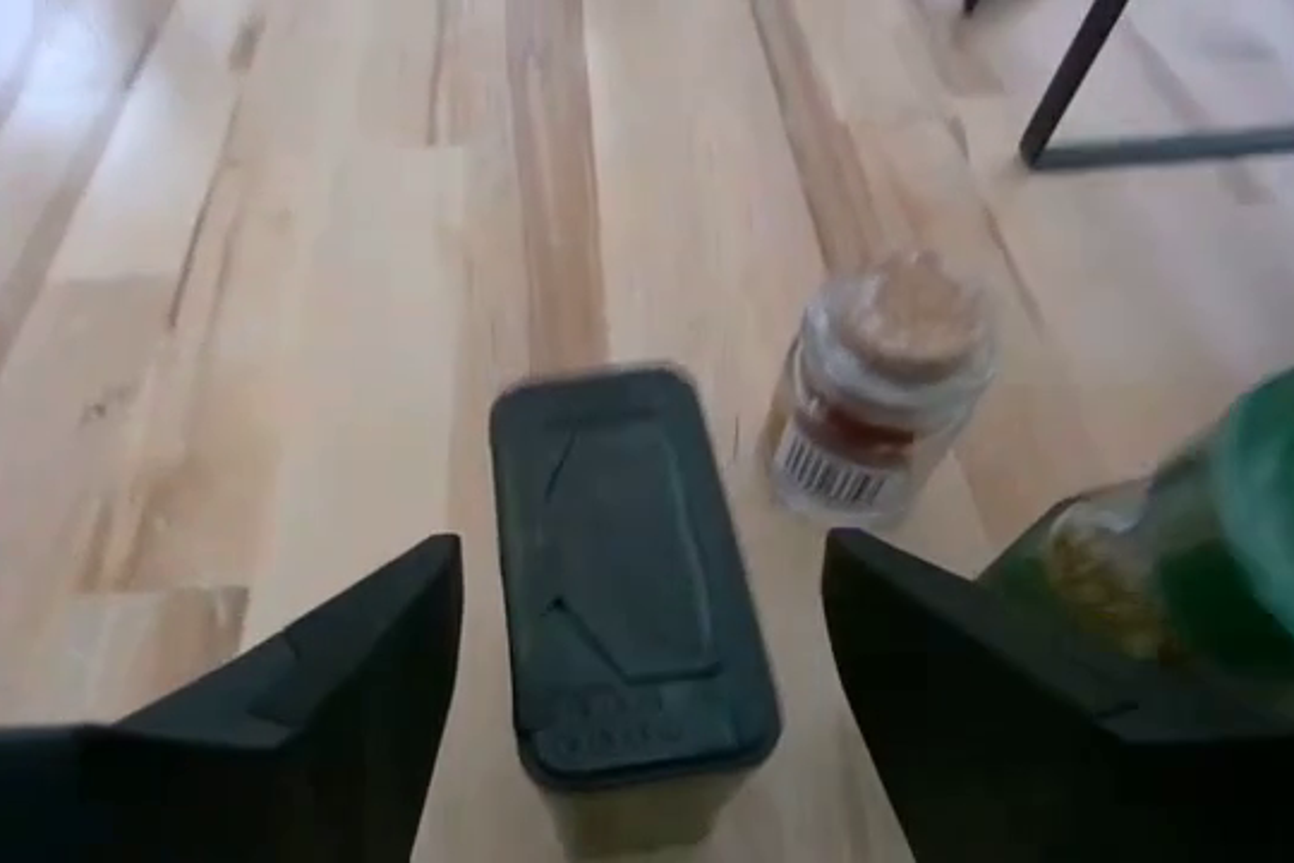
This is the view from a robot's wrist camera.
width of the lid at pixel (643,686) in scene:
30 mm
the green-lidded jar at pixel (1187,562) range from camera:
78 mm
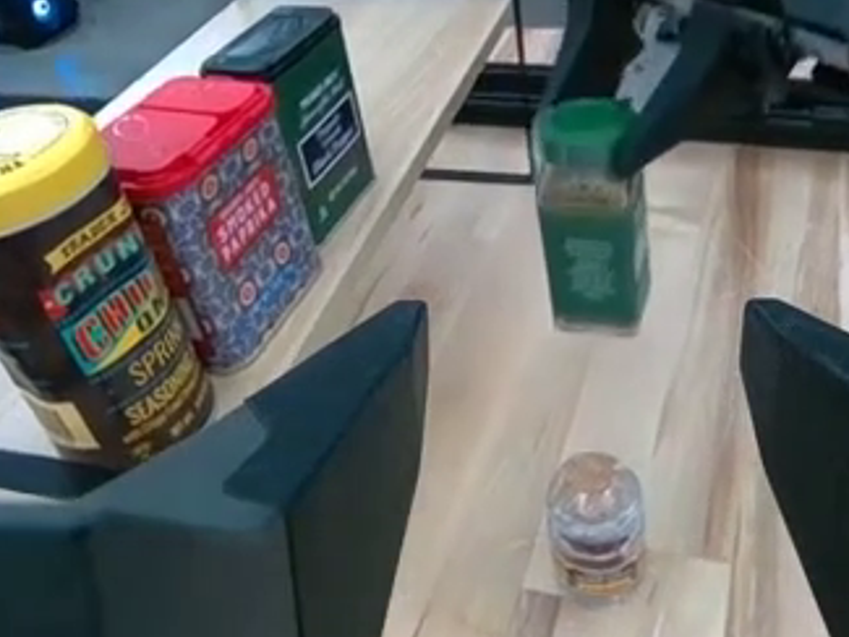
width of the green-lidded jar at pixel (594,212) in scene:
45 mm
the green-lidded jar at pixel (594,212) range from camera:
361 mm
